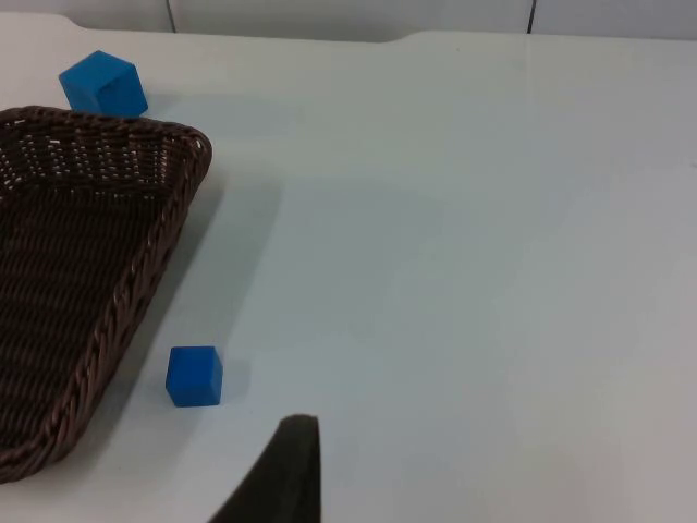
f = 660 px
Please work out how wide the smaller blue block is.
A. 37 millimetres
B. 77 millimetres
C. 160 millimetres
A
